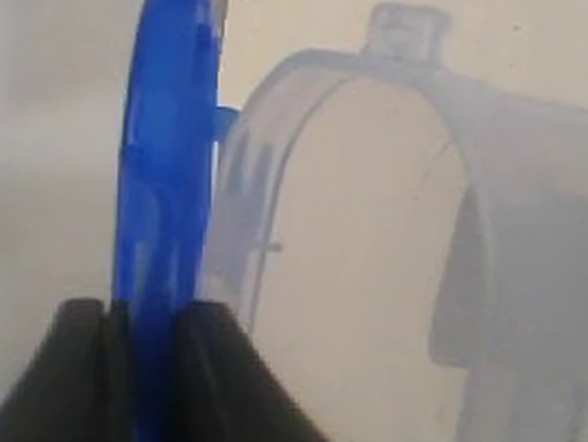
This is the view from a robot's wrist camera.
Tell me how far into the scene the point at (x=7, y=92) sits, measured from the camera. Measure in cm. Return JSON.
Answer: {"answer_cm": 54.1}
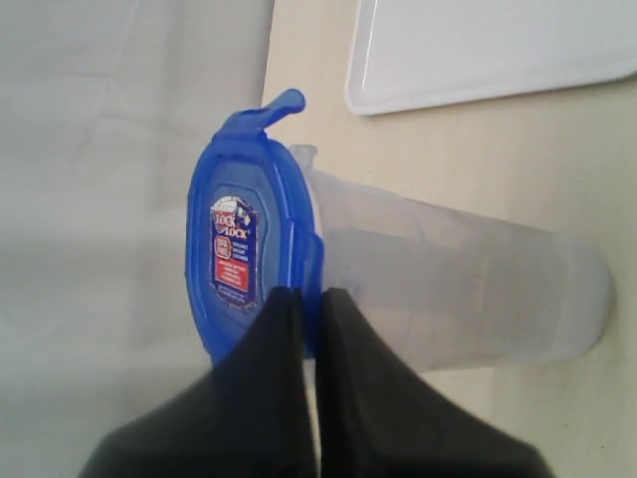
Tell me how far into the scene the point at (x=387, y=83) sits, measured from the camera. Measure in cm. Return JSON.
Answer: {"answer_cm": 39.4}
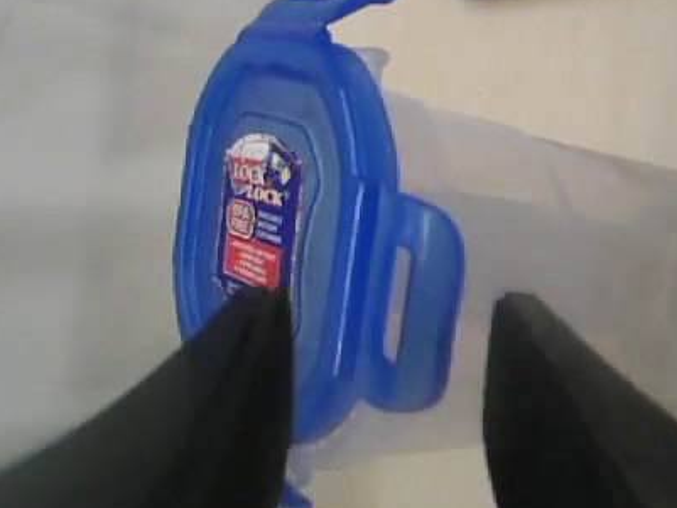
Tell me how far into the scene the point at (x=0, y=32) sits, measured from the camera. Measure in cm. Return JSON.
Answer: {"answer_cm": 52.5}
